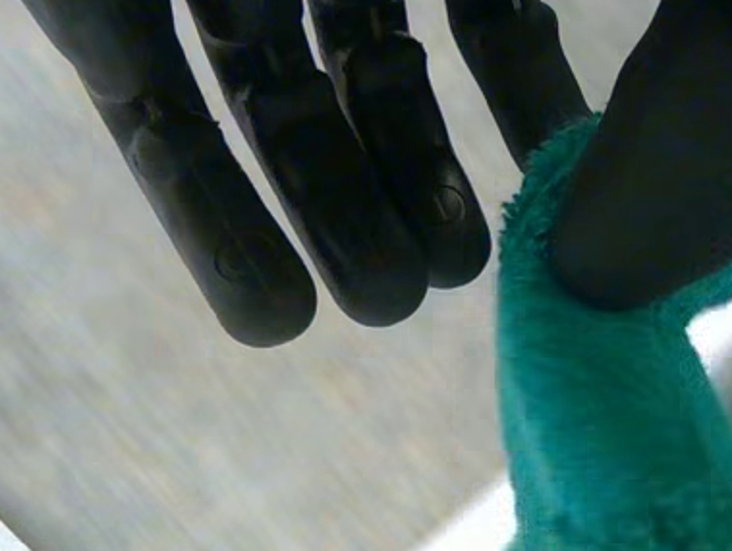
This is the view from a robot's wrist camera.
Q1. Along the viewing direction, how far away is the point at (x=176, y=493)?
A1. 61.8cm

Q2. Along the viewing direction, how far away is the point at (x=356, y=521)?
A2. 62.1cm

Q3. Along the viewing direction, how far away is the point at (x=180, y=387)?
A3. 61.7cm

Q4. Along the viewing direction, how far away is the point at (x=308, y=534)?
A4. 62.0cm

